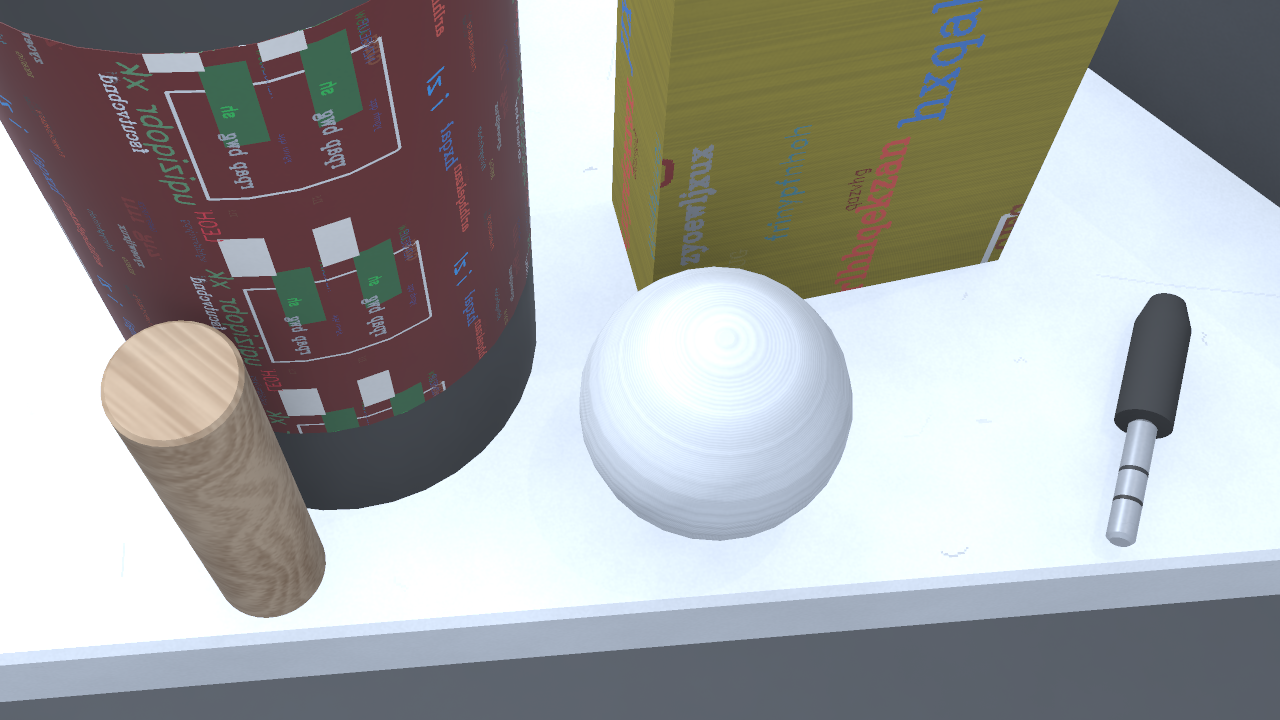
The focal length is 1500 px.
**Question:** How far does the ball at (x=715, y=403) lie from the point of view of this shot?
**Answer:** Maybe 284 millimetres.

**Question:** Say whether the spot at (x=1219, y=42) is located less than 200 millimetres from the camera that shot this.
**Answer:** No

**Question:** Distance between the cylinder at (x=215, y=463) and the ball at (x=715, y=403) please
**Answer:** That's roughly 92 millimetres.

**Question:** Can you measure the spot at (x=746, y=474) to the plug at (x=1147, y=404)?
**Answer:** About 104 millimetres.

